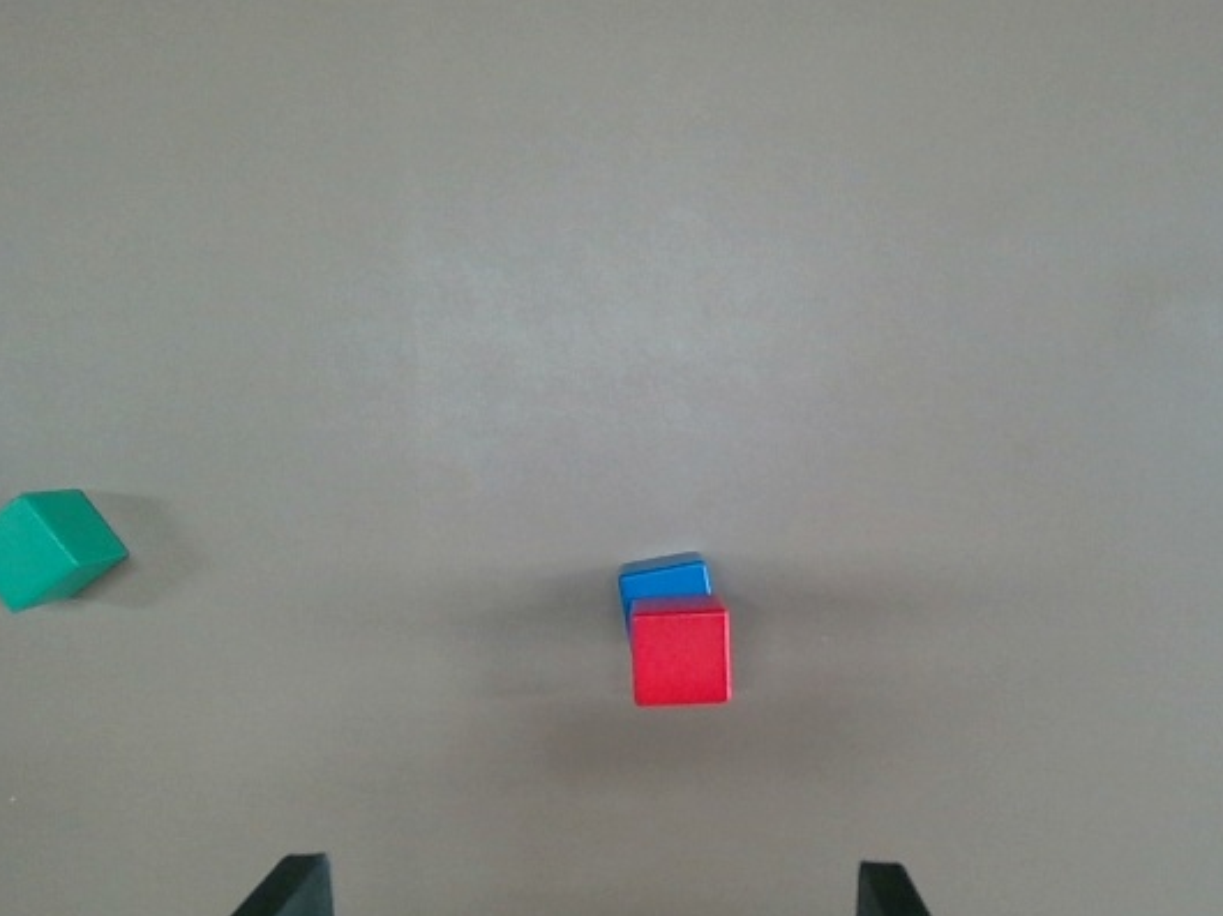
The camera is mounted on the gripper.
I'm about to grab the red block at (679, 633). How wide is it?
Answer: 48 millimetres.
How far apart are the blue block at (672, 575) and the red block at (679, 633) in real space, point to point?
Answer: 55 millimetres.
